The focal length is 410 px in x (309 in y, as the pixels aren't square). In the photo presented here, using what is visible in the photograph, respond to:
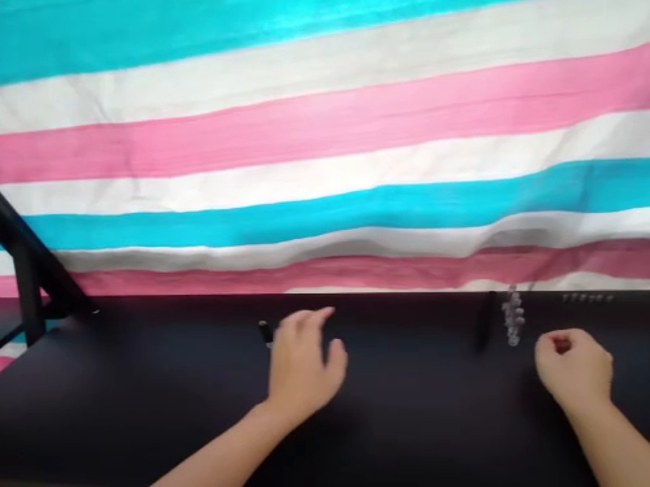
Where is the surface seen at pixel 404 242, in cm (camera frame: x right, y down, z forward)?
(10.3, 0.1, 55.2)

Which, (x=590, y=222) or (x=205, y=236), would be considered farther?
(x=205, y=236)

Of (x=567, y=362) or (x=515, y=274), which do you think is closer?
(x=567, y=362)

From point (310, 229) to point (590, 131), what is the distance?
331 mm

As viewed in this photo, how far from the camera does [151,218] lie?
57.8 cm

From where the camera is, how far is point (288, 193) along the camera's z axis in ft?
1.696

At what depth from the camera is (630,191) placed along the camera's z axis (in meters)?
0.486

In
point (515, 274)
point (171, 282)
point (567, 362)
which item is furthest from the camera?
point (171, 282)

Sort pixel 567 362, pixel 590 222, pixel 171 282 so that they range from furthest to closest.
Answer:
pixel 171 282 > pixel 590 222 > pixel 567 362

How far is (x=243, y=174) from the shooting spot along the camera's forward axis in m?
0.504

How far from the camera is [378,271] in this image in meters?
0.601

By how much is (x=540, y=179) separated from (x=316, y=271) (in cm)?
32.1

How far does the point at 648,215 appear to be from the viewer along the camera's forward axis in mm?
496

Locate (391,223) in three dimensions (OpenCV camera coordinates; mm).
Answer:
(86, -31, 556)

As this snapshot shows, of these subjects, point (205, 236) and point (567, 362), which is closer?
point (567, 362)

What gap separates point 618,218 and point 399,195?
0.858 ft

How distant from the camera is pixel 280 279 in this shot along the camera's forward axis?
24.76 inches

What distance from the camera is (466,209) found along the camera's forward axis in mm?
533

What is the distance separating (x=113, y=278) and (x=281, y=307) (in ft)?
0.925

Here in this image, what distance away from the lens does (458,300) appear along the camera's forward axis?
1.909 feet

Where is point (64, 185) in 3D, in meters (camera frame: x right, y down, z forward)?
(-0.332, -0.091, 0.575)

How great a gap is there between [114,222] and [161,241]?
0.213 ft

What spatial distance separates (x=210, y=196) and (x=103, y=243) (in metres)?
0.236
